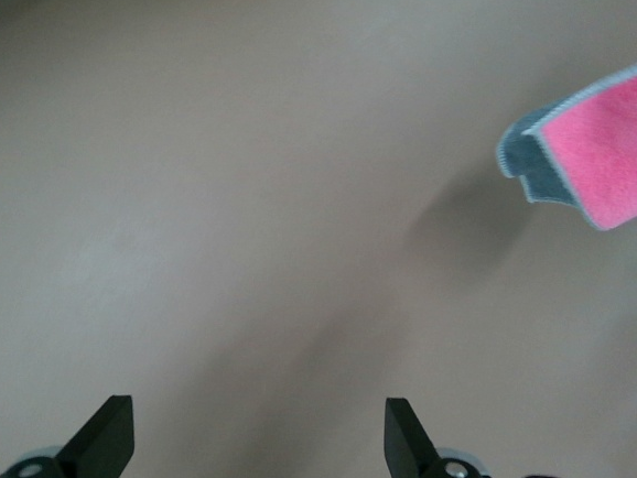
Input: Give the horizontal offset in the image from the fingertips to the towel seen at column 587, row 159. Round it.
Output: 21 centimetres right
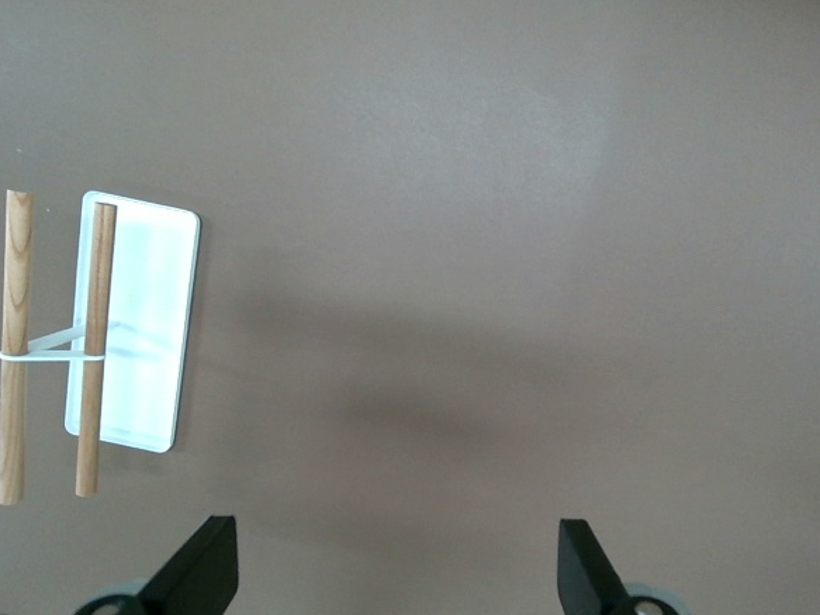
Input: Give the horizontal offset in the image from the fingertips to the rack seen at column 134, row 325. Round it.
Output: 27 centimetres left
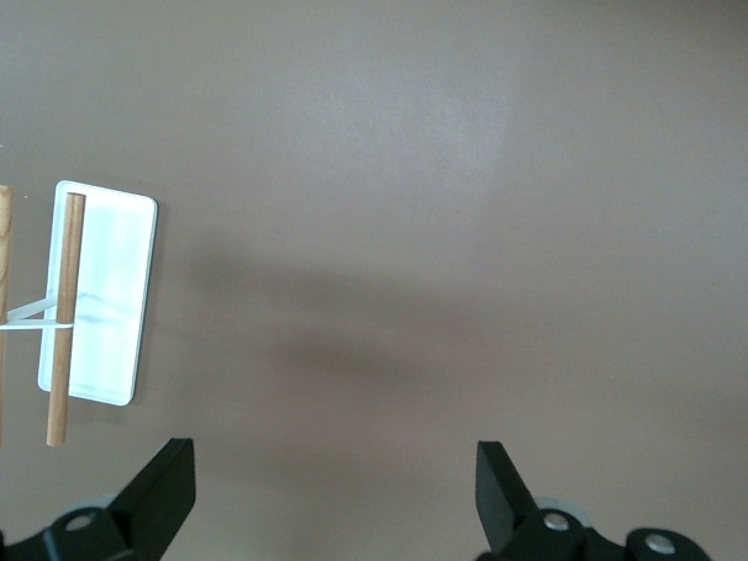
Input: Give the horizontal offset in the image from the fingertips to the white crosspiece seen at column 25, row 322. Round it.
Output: 29 centimetres left
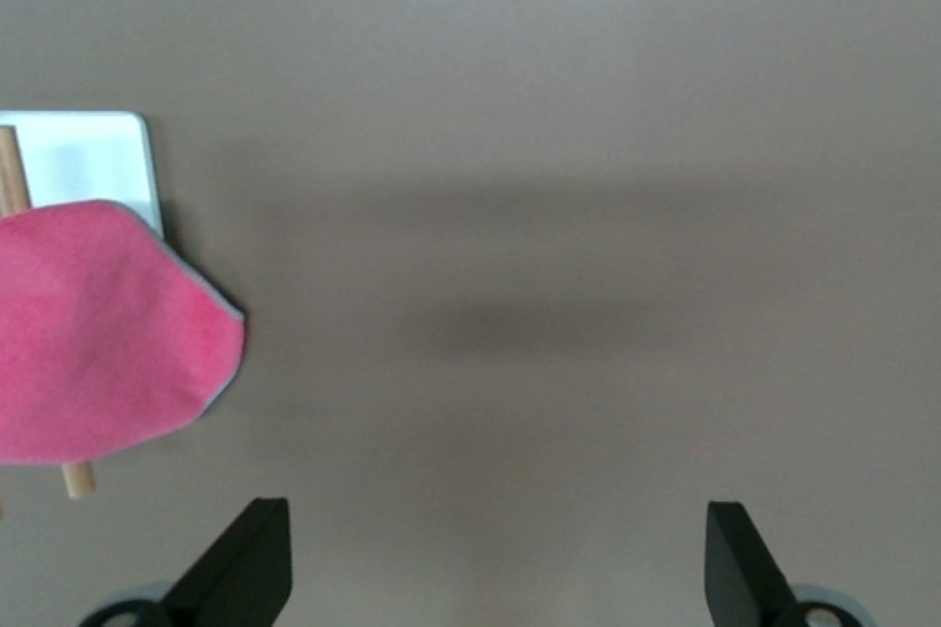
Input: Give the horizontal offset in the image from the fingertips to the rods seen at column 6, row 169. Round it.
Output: 29 centimetres left
